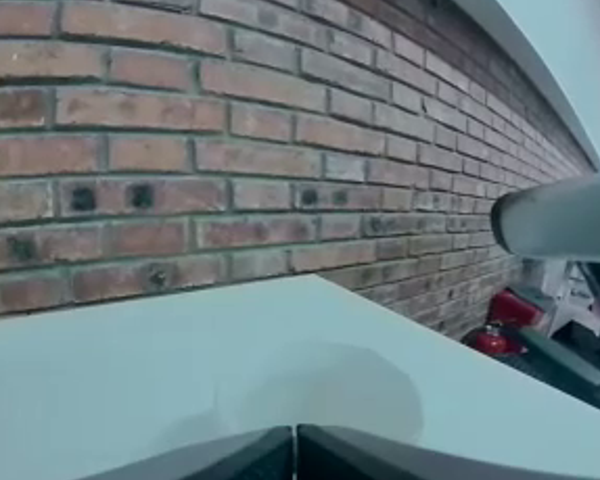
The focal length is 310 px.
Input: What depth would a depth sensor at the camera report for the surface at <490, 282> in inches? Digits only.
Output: 48
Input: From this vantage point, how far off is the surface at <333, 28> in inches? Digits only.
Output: 21
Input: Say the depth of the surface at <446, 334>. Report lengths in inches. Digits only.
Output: 42
